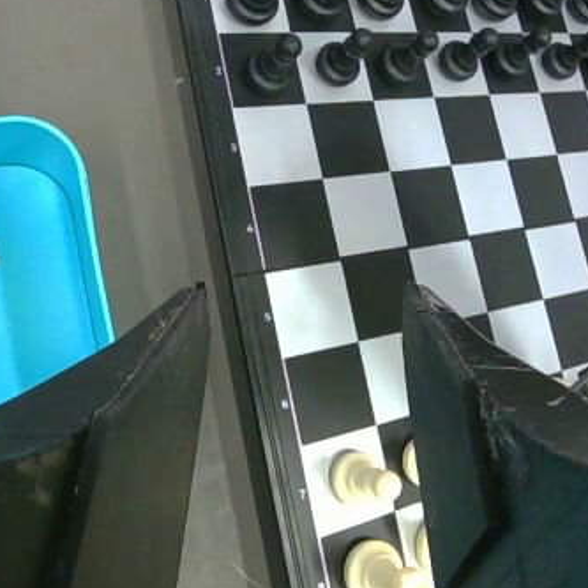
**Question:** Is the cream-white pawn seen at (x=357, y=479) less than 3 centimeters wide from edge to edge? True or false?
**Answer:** true

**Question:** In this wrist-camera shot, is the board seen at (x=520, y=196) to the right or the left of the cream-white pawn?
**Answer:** right

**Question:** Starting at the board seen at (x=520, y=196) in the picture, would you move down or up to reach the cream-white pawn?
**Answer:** down

